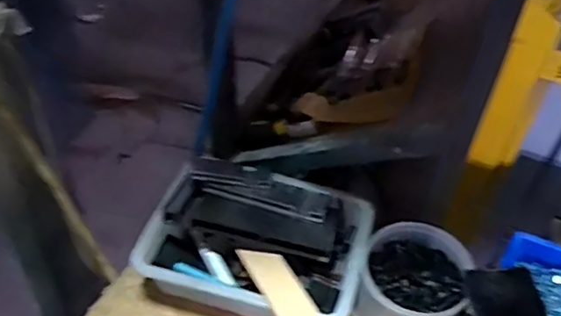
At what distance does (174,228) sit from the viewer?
0.668 m

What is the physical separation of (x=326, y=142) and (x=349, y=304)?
18.4cm

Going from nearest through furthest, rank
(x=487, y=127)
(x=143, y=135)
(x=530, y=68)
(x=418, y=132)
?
(x=418, y=132), (x=530, y=68), (x=487, y=127), (x=143, y=135)

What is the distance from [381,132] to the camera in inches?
25.15

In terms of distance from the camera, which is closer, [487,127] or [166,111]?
[487,127]

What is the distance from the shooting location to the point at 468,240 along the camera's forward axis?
0.851 metres

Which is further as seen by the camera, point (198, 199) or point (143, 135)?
point (143, 135)

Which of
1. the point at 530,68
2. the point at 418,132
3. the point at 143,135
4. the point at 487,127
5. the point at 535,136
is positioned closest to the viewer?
the point at 418,132

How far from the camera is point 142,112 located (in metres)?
2.059

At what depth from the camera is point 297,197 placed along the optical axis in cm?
68.6

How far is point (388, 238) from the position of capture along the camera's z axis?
65.3 cm

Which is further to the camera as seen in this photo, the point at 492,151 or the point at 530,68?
the point at 492,151

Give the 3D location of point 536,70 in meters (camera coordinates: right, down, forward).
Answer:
(0.289, -0.098, 0.658)

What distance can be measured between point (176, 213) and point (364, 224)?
0.696ft

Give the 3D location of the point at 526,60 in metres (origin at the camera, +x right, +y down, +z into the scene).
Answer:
(0.275, -0.110, 0.654)

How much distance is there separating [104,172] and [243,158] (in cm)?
140.1

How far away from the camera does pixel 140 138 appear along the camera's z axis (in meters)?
2.079

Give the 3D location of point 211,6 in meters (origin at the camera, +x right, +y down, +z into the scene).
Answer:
(-0.069, -0.151, 0.597)

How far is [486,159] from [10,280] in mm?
1235

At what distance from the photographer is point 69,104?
1.907 m

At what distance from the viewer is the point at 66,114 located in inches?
75.63

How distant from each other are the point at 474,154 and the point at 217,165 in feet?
1.078

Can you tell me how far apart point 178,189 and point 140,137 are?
144.0 cm
